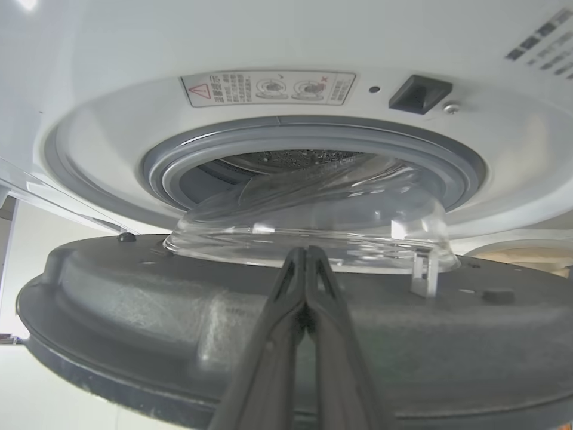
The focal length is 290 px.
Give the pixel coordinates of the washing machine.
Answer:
[523,149]

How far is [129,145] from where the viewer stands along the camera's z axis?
9.07 inches

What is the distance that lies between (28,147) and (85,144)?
0.124ft

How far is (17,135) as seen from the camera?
0.674 feet

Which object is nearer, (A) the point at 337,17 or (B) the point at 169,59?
(A) the point at 337,17

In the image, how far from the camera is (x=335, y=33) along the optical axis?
3.40 inches

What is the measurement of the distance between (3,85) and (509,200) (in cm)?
32.2

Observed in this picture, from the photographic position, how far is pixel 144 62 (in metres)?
0.110

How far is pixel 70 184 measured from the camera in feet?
0.966

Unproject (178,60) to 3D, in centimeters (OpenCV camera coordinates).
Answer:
(-3.9, -5.6, 10.7)

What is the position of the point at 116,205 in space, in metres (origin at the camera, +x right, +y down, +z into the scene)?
(-0.209, -0.012, 0.373)

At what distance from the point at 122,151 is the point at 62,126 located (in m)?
0.048

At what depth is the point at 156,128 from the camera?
0.656 ft

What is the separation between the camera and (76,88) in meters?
0.136

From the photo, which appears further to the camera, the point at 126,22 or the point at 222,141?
the point at 222,141

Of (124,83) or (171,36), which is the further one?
(124,83)

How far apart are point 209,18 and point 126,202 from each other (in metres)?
0.343

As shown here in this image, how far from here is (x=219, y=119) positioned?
0.585 feet
